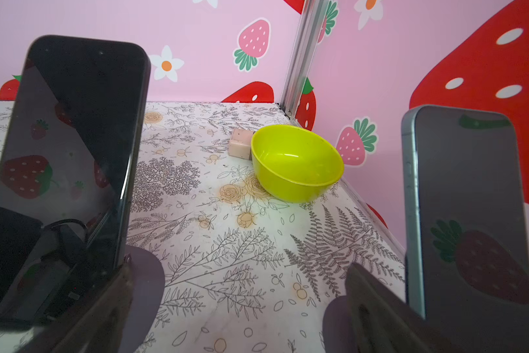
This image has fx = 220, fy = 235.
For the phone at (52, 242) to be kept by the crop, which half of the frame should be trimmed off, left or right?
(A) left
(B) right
(B) right
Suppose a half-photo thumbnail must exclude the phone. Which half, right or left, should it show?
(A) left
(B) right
(B) right
